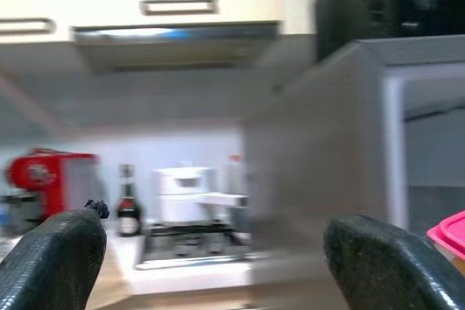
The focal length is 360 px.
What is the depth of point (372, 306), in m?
0.078
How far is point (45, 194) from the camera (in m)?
1.004
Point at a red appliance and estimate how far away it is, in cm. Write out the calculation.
Pixel: (65, 177)
Edges: (21, 188), (96, 168)
Apparent span = √((96 - 21)² + (188 - 168)²) = 78 px
Physical span ≈ 21.3 cm
Distance = focal length × physical span / apparent span = 360 × 21.3 / 78 = 98.3 cm
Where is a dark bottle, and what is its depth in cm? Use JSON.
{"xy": [129, 211], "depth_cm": 113.5}
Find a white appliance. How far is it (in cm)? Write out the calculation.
Pixel: (187, 198)
Edges: (199, 166), (203, 223)
Apparent span = √((203 - 199)² + (223 - 166)²) = 57 px
Physical span ≈ 16.3 cm
Distance = focal length × physical span / apparent span = 360 × 16.3 / 57 = 102.9 cm
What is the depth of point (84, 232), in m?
0.086
